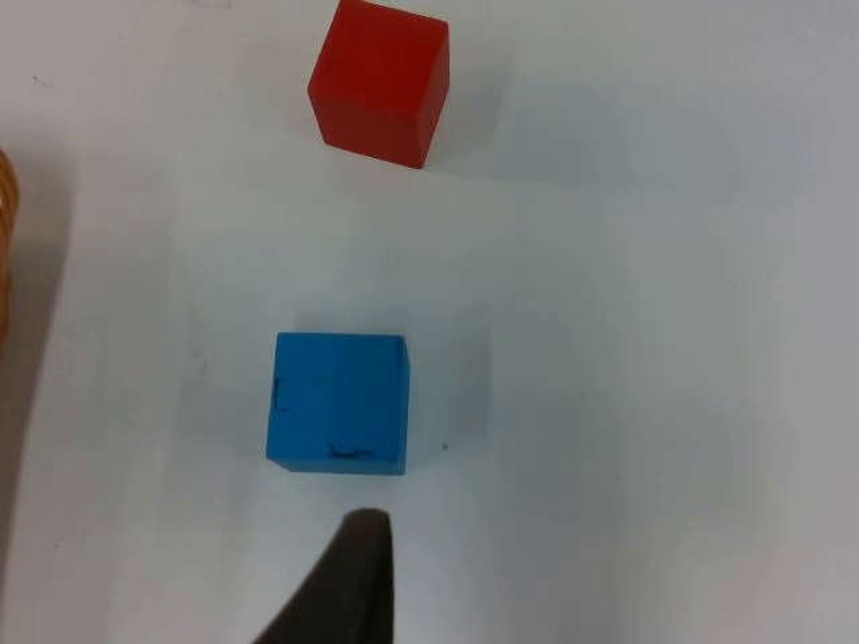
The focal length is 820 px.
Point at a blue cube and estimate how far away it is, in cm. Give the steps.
Position in the image: (338, 401)
Endpoints: (335, 473), (341, 335)
Size in pixels = √((341 − 335)² + (473 − 335)²) = 138 px
Actual size ≈ 5.6 cm
Depth = focal length × actual size / size in pixels = 820 × 5.6 / 138 = 33.3 cm
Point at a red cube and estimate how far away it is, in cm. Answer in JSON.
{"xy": [381, 81], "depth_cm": 34.5}
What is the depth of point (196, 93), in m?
0.401
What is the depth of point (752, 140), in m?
0.386
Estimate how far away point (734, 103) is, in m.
0.392
